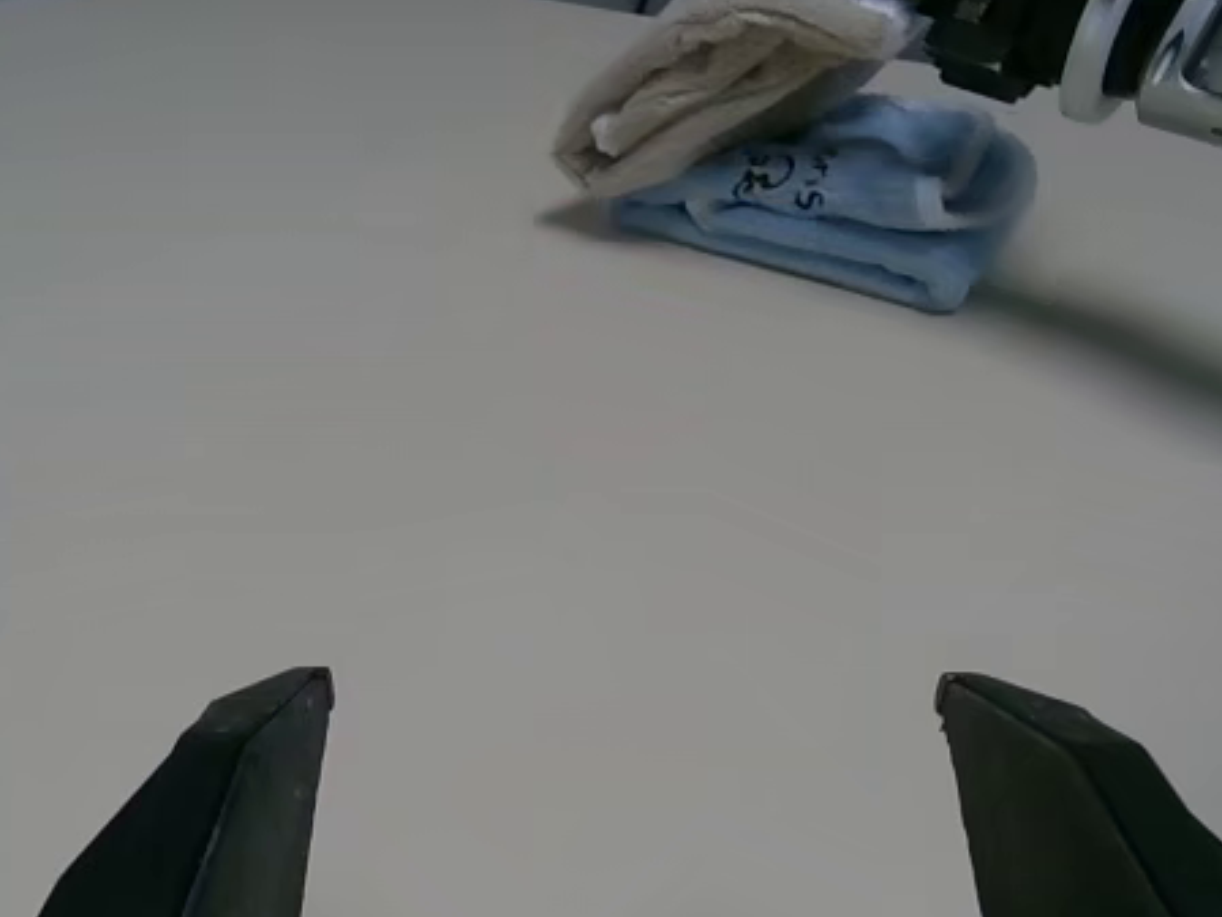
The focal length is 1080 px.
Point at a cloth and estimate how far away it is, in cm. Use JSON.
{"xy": [766, 39], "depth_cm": 40.2}
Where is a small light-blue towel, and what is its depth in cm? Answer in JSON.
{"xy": [894, 202], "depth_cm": 42.3}
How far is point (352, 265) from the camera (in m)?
0.511
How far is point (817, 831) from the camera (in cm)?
25.1
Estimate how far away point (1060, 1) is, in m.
0.354
